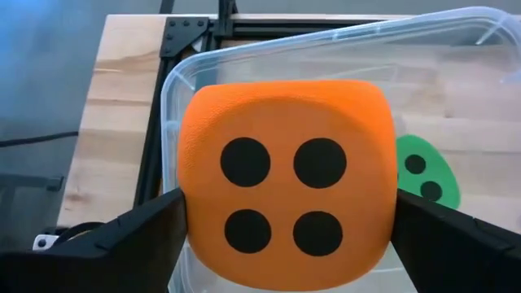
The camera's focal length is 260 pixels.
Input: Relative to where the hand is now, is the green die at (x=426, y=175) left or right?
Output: right
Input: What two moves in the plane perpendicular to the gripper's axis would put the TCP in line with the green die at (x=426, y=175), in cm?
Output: right: 13 centimetres; down: 4 centimetres
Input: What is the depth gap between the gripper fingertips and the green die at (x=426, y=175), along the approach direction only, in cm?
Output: 10 centimetres
